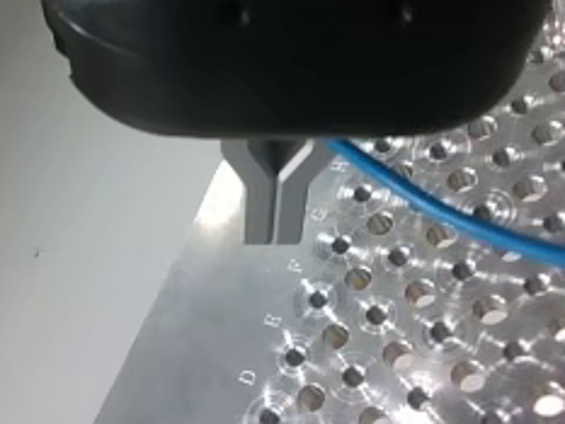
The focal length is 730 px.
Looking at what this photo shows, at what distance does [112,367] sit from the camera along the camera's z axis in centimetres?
111.9

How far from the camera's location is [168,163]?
4.265 ft

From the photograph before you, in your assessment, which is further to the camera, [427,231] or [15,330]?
[15,330]

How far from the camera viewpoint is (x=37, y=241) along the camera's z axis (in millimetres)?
1341

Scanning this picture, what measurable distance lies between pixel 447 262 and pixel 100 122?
4.274ft

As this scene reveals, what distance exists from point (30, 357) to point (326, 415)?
1.09 m

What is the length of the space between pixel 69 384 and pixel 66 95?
669mm

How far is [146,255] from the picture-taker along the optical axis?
1207 millimetres

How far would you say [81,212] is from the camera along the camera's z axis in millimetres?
1331

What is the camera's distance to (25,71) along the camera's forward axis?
5.448ft

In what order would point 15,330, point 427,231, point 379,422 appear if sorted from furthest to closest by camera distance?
point 15,330, point 427,231, point 379,422

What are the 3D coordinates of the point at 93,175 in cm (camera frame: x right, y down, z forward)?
(-35.8, -6.9, 136.9)

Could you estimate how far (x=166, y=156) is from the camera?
1314 mm

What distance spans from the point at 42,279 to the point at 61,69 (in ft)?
1.81

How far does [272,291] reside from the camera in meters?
0.24

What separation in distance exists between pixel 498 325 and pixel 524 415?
0.03 meters

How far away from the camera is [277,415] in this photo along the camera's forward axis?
0.22 meters

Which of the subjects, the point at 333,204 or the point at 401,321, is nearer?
the point at 401,321

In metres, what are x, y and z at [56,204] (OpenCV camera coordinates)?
(-0.429, -0.014, 1.370)

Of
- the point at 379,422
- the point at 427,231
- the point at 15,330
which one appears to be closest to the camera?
the point at 379,422

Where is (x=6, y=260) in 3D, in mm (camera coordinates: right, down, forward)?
(-521, 92, 1353)

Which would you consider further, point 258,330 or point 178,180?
point 178,180
